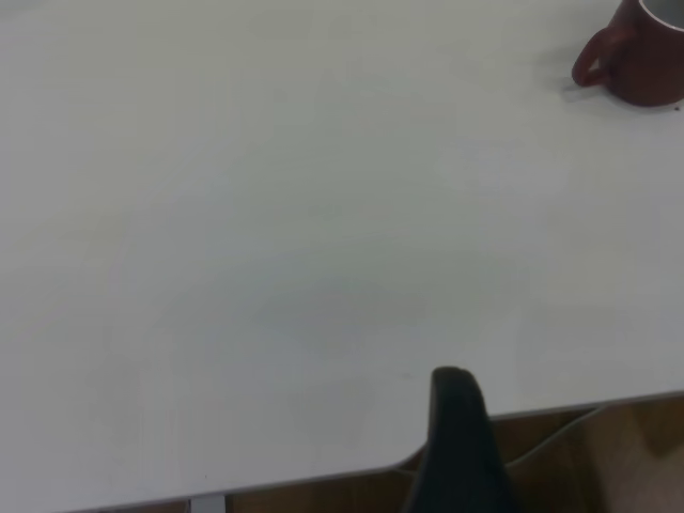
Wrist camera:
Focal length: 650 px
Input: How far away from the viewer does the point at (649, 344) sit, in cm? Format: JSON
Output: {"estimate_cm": 48.7}
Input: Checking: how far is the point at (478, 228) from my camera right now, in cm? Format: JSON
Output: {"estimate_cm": 52.9}
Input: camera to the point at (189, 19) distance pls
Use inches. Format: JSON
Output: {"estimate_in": 24.6}
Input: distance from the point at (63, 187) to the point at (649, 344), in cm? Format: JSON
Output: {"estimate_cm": 47.7}
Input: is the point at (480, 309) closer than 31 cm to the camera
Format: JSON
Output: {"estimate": false}
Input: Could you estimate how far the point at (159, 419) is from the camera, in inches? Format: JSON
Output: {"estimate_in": 18.3}
